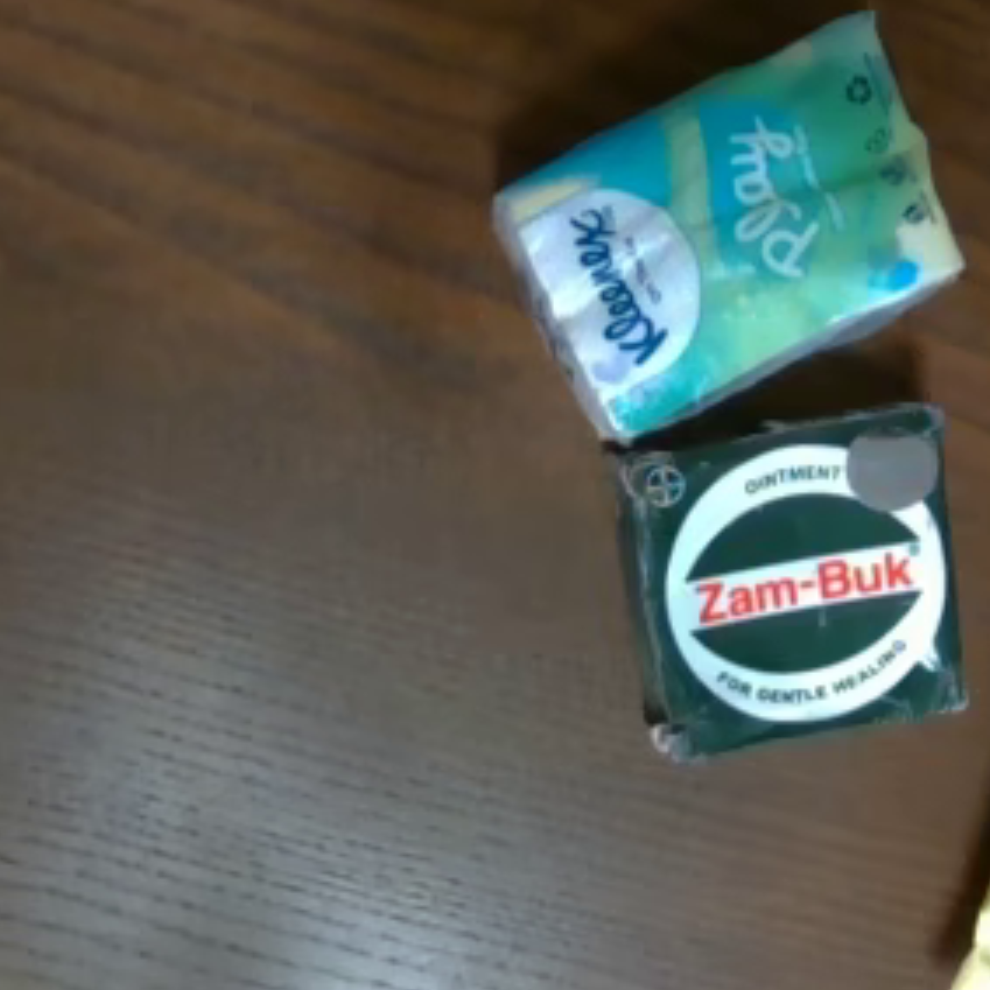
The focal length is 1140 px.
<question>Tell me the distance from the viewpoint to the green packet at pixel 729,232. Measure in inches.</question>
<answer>8.0 inches, roughly.</answer>
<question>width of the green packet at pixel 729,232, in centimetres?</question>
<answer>Looks like 5.1 centimetres.</answer>
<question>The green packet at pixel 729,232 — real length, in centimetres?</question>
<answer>Approximately 7.7 centimetres.</answer>
